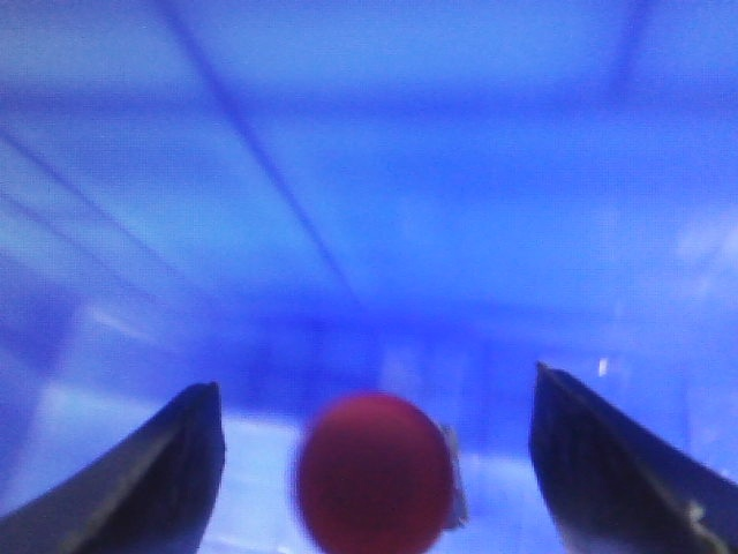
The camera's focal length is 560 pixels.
Which object, point (464, 68) or point (484, 196), has more distance to the camera?
Answer: point (484, 196)
What distance is point (22, 144) from the camera at? Roughly is fine.
Answer: around 154 mm
I want the one farther from the camera, point (241, 362) or point (209, 24).
Answer: point (241, 362)
distance camera point (612, 125)
Roughly is fine.
Answer: around 118 mm
Estimate the camera's range to point (128, 364). Roughly is fine.
Answer: around 251 mm
